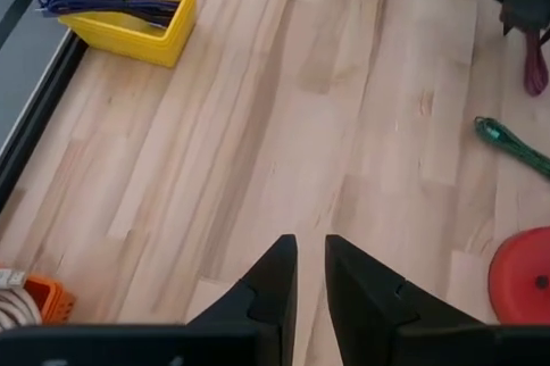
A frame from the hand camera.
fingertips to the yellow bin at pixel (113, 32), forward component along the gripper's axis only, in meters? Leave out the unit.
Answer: 0.384
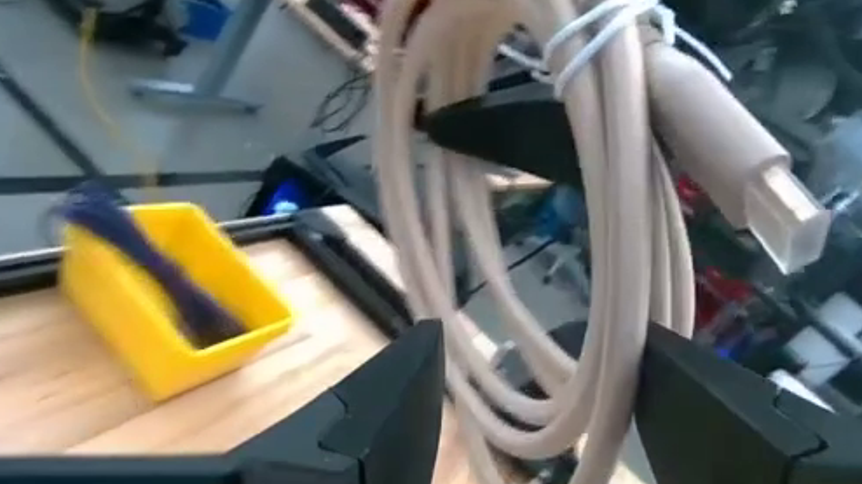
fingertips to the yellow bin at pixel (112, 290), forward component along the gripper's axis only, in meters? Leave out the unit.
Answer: 0.274
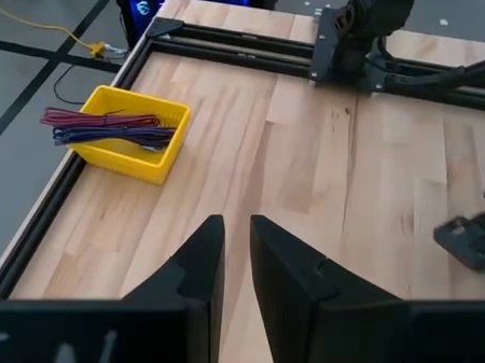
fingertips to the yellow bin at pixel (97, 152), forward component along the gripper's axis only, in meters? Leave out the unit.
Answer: 0.360
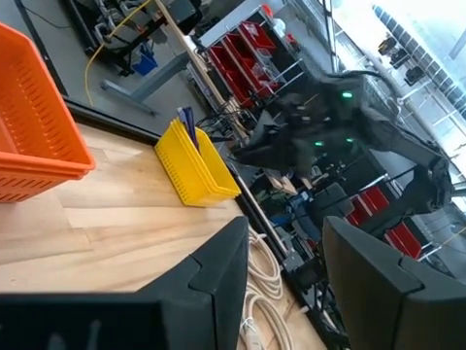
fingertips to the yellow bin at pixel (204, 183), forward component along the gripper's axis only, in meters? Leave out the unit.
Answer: 0.385
